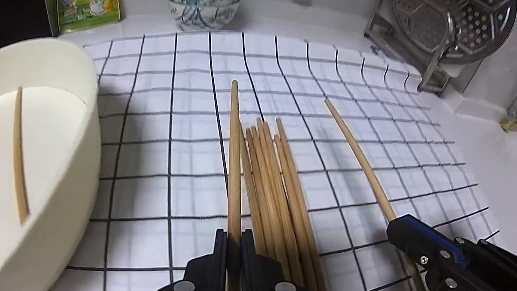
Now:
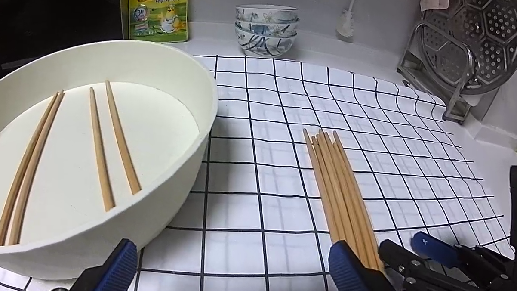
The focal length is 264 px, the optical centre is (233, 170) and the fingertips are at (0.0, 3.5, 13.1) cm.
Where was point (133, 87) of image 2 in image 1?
[43, 92]
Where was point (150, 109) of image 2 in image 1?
[52, 119]
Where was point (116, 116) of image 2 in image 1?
[19, 131]
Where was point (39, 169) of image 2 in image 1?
out of view
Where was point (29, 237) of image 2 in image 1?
out of view
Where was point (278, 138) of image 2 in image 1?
[203, 136]
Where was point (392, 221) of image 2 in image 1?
[347, 237]
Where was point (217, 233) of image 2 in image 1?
[119, 273]
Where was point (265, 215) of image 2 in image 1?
[175, 246]
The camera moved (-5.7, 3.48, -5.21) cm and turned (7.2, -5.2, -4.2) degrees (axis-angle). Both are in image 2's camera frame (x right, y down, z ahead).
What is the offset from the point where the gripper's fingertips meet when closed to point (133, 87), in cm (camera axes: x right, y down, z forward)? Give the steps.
In image 1: (43, 92)
Lens distortion: too large to triangulate
Estimated depth ≈ 30.7 cm
Right of the camera ≈ -12.7 cm
Down from the camera ≈ -10.6 cm
Offset = (right, down, depth) - fingertips = (-12.7, -10.6, 30.7) - (0.0, 3.5, 13.1) = (-12.7, -14.1, 17.6) cm
Between the fingers? no
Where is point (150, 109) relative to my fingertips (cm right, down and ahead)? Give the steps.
In image 1: (52, 119)
Lens distortion: too large to triangulate
Estimated depth ≈ 27.8 cm
Right of the camera ≈ -9.2 cm
Down from the camera ≈ -6.8 cm
Offset = (right, down, depth) - fingertips = (-9.2, -6.8, 27.8) - (0.0, 3.5, 13.1) = (-9.2, -10.3, 14.7) cm
Between the fingers? no
